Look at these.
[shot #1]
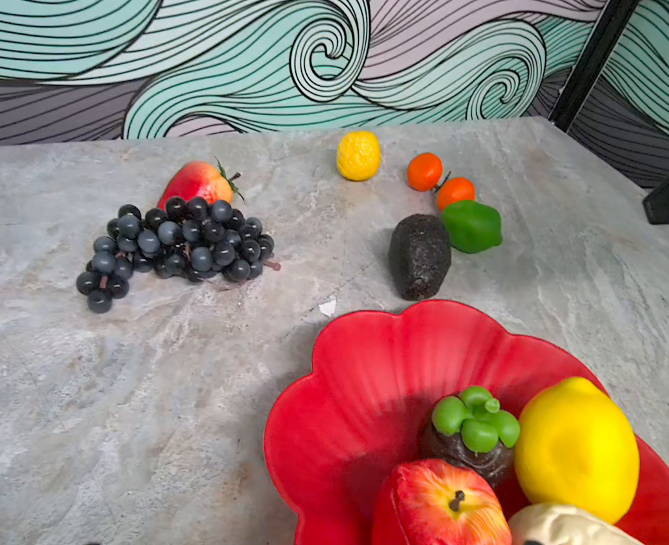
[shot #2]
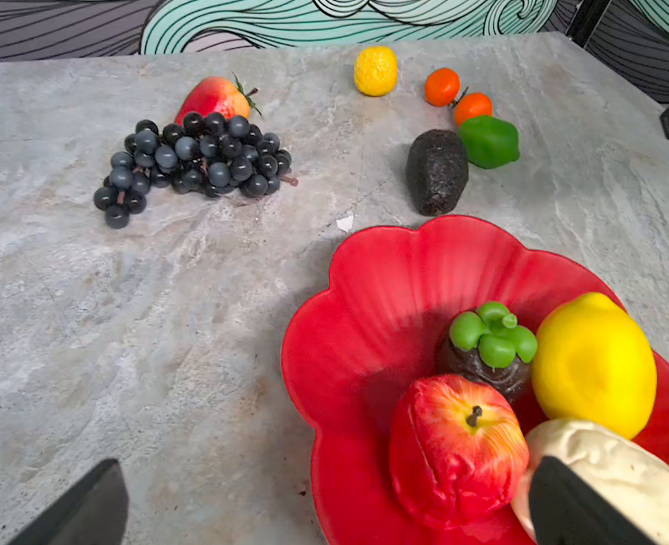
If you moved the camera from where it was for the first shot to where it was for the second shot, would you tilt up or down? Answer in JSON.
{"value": "down"}
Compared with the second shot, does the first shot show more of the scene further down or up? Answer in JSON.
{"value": "up"}
